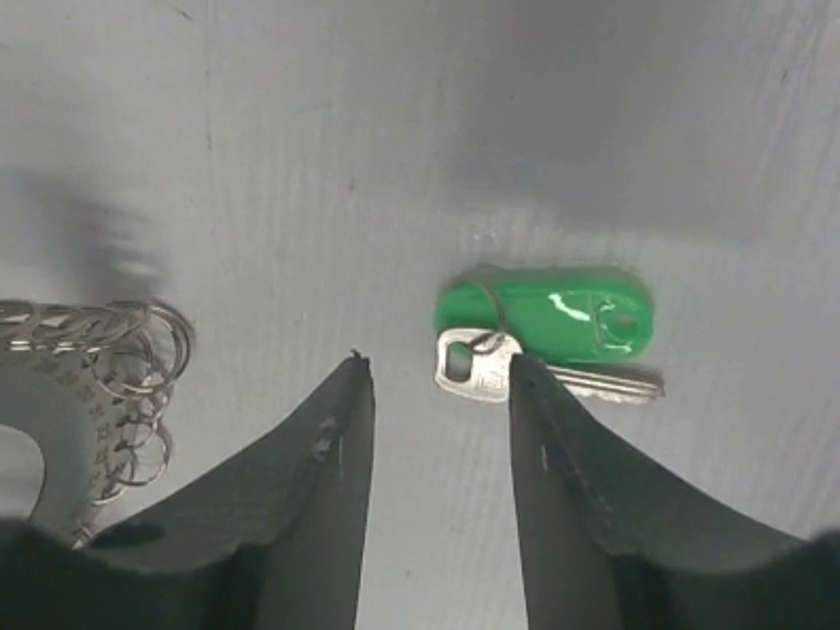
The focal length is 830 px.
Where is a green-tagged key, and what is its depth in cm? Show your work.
Position in the image: (569, 315)
Edge pixels: (435, 313), (652, 317)
Size in the image = sqrt((652 - 435)^2 + (317 - 313)^2) = 217 px
Actual size ≈ 4.9 cm
Distance from the camera = focal length * actual size / size in the image = 830 * 4.9 / 217 = 18.7 cm
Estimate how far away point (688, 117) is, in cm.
15.9
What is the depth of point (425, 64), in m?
0.165
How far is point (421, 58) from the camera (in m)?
0.164
